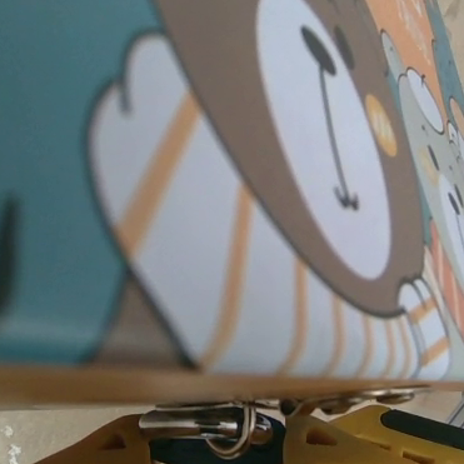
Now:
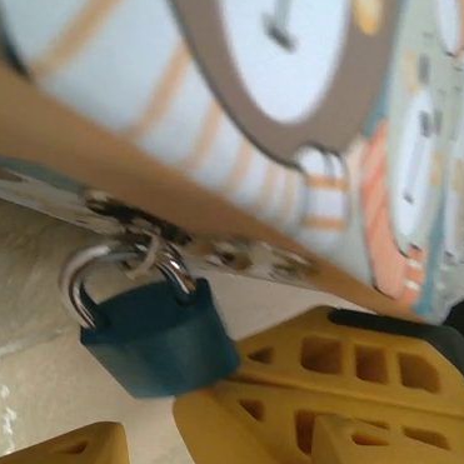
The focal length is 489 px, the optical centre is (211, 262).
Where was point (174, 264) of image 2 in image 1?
moved
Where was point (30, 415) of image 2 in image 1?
[33, 450]
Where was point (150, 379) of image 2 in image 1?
moved
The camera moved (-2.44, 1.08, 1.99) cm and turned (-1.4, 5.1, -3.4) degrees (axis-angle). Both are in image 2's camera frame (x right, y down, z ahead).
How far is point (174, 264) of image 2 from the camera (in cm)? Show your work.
Same point in image 1: it moved, so can't triangulate
Depth by eye ≈ 8.3 cm
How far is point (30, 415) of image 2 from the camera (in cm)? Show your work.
Same point in image 1: (33, 450)
Lens distortion: small
Corrected for the turn = (33, 450) rotated by (1.4, -5.1, 3.4) degrees = (-27, 431)
Shift in x = -27 - 30 = -57 px
Pixels from centre = -27 - 211 = -238 px
Depth = (focal length * move right - pixels from centre * move ahead) / shift = (489 * (-2.44) - (-238) * 1.99) / (-57) = (-1193.16 - (-473.62)) / (-57) = -719.54 / (-57) = 12.6 cm
